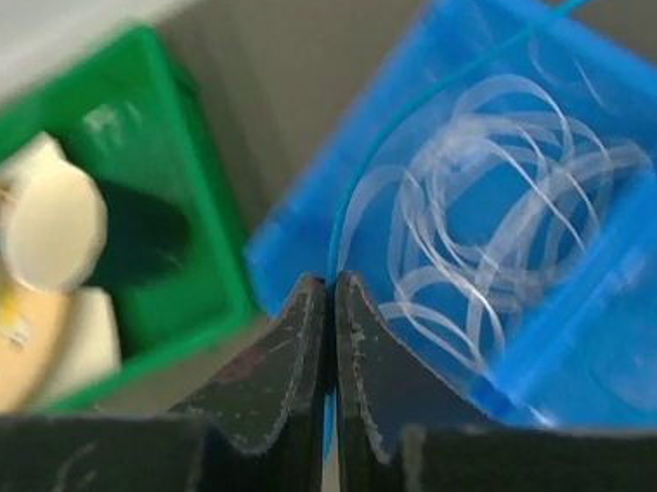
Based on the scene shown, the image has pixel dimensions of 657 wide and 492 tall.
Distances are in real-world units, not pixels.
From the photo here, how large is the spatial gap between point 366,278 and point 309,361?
0.37m

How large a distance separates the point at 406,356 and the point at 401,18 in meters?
0.43

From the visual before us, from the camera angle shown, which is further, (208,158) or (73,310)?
(73,310)

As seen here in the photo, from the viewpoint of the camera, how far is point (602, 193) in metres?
0.41

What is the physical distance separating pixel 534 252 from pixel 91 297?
0.34 meters

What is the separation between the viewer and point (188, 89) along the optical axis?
523mm

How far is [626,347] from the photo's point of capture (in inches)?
15.93

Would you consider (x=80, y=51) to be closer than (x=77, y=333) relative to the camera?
No

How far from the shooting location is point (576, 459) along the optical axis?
33mm

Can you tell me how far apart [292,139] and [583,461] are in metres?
0.49

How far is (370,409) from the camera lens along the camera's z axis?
0.259ft

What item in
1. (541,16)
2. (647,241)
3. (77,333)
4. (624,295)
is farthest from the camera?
(77,333)

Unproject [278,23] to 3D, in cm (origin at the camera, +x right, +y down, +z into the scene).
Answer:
(-4.0, -17.6, 52.6)

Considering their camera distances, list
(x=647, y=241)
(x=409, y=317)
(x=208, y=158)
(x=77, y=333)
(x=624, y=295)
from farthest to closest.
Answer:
(x=77, y=333) > (x=208, y=158) > (x=409, y=317) > (x=624, y=295) > (x=647, y=241)

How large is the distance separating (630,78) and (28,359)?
48.0 centimetres

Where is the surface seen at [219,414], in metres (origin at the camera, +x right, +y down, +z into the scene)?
(-0.012, 0.018, 0.077)

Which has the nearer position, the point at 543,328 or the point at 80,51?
the point at 543,328

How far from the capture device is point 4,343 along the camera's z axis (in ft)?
1.87

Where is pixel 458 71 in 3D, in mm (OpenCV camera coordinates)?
(81, -109, 414)

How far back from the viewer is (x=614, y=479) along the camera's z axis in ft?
0.11

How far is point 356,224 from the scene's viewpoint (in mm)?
457

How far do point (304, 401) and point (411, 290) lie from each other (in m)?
0.38

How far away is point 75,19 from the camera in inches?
23.55
